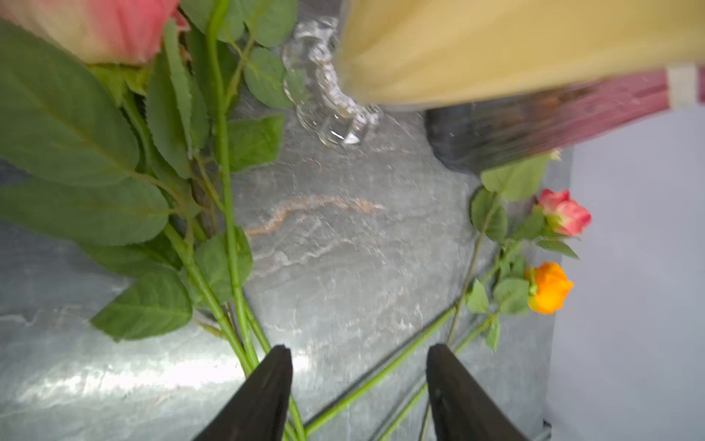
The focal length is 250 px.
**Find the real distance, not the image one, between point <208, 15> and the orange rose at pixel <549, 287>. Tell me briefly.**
The real-world distance between point <208, 15> and the orange rose at pixel <549, 287> is approximately 484 mm.

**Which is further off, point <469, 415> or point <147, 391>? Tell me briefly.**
Of the two, point <469, 415> and point <147, 391>, the farther is point <147, 391>.

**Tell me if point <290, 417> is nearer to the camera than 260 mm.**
yep

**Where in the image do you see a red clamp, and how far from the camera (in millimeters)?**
The camera can't see the red clamp from here.

